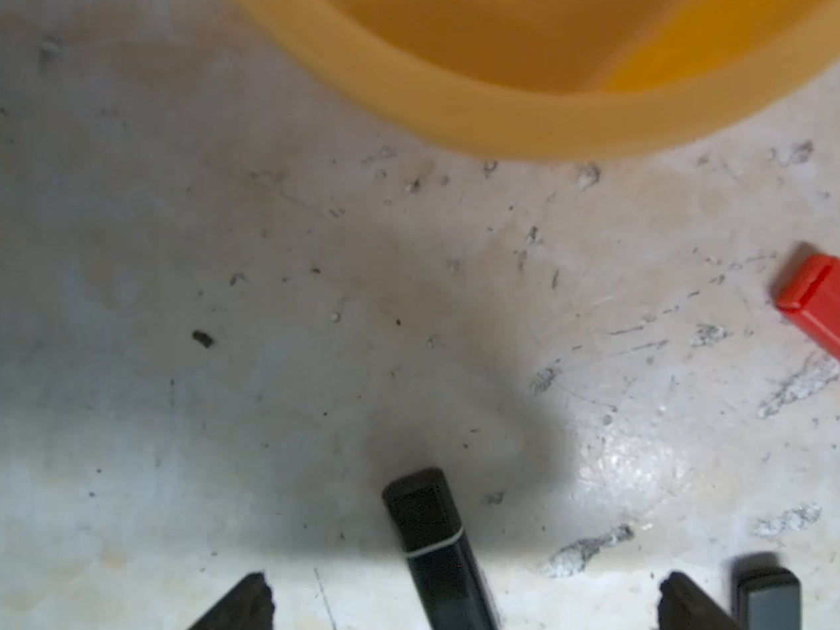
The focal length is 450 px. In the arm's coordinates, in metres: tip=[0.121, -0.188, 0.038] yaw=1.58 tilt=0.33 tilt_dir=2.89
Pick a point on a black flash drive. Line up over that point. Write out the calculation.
Black flash drive: pixel (416, 495)
Going straight down, the gripper lands at: (468, 518)
Gap right in the picture ≈ -0.014 m
Gap up in the picture ≈ 0.007 m
Picture right, in the arm's axes = (cos(yaw), sin(yaw)) = (cos(1.58), sin(1.58)) = (-0.009, 1.000)
Picture up, in the arm's axes = (-sin(yaw), cos(yaw)) = (-1.000, -0.009)
Move = gap right × picture right + gap up × picture up = -0.014 × (-0.009, 1.000) + 0.007 × (-1.000, -0.009) = (-0.007, -0.014) m
Goal = tip + move = (0.121, -0.188) + (-0.007, -0.014) = (0.114, -0.202) m
Distance to move = √((-0.007)² + (-0.014)²) = 0.016 m
Lined up before moving (within 0.02 m)? 0.016 < 0.02, so yes
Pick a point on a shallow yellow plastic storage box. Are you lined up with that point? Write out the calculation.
Shallow yellow plastic storage box: pixel (527, 49)
Going straight down, the gripper lands at: (468, 518)
Gap right in the picture ≈ 0.014 m
Gap up in the picture ≈ 0.112 m
Picture right, in the arm's axes = (cos(yaw), sin(yaw)) = (cos(1.58), sin(1.58)) = (-0.009, 1.000)
Picture up, in the arm's axes = (-sin(yaw), cos(yaw)) = (-1.000, -0.009)
Move = gap right × picture right + gap up × picture up = 0.014 × (-0.009, 1.000) + 0.112 × (-1.000, -0.009) = (-0.112, 0.013) m
Goal = tip + move = (0.121, -0.188) + (-0.112, 0.013) = (0.009, -0.175) m
Distance to move = √((-0.112)² + 0.013²) = 0.113 m
Lined up (within 0.02 m)? 0.113 ≥ 0.02, so no
